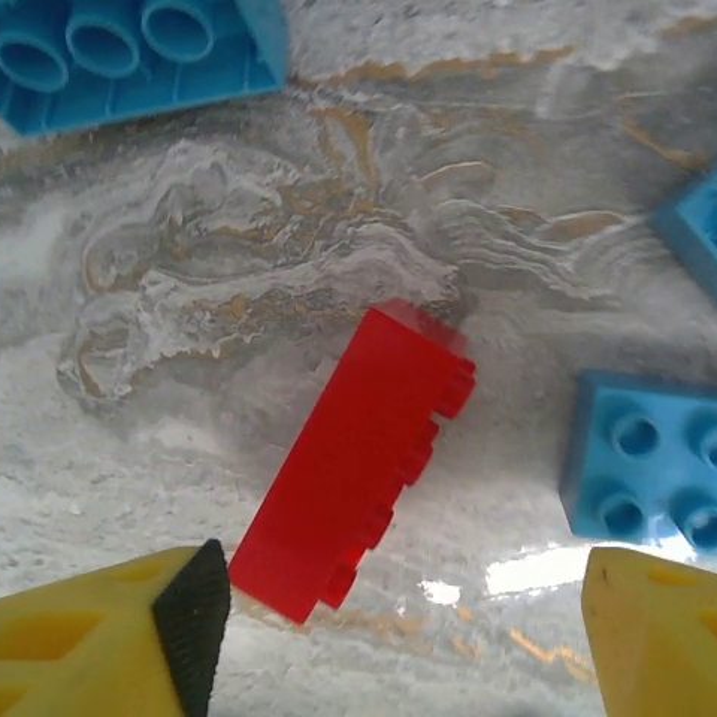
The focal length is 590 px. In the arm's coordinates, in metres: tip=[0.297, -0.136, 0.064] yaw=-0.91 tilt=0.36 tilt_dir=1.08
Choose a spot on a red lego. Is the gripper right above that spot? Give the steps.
Red lego: at (357, 463)
Where the gripper would land: (431, 481)
Offset right in the picture ≈ -0.011 m
Offset up in the picture ≈ 0.014 m
Picture right, in the arm's axes = (cos(yaw), sin(yaw)) = (cos(-0.91), sin(-0.91)) = (0.614, -0.790)
Picture up, in the arm's axes = (-sin(yaw), cos(yaw)) = (0.790, 0.614)
Move = offset right × picture right + offset up × picture up = -0.011 × (0.614, -0.790) + 0.014 × (0.790, 0.614) = (0.004, 0.017) m
New position = tip + move = (0.297, -0.136) + (0.004, 0.017) = (0.301, -0.119) m
Length of the move = √(0.004² + 0.017²) = 0.017 m
Lined up (within 0.02 m)? 0.017 < 0.02, so yes
